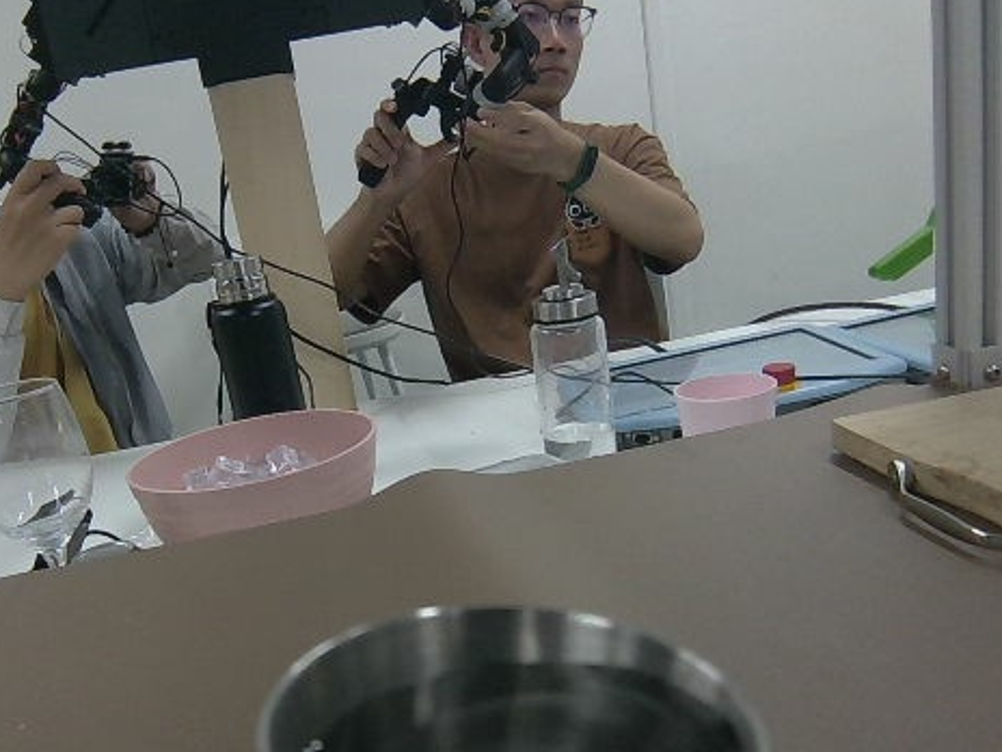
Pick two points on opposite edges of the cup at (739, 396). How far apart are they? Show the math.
Actual size ~ 7.2 cm
Endpoints: (679, 410), (776, 388)
Size in the image = sqrt((776 - 679)**2 + (410 - 388)**2) = 99 px
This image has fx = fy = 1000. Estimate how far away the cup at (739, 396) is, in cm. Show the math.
Distance from the camera = focal length * actual size / size in the image = 1000 * 7.2 / 99 = 72.7 cm
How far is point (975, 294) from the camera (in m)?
0.570
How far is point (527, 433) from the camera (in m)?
1.028
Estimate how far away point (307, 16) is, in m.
1.063
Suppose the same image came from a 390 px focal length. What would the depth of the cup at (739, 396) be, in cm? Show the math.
Distance from the camera = focal length * actual size / size in the image = 390 * 7.2 / 99 = 28.4 cm
